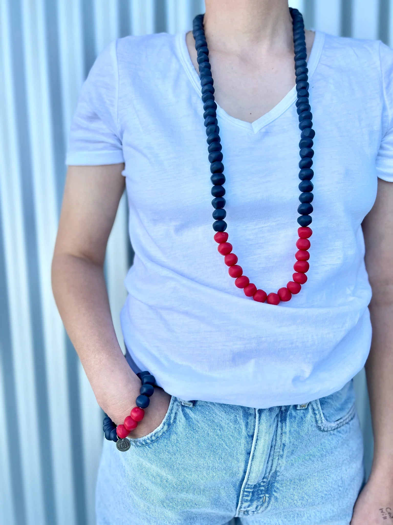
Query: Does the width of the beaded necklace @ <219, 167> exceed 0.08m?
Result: Yep
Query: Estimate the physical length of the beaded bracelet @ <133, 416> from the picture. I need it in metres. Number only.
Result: 0.106
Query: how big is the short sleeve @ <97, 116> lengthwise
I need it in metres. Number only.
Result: 0.175
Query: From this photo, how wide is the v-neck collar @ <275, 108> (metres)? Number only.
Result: 0.166
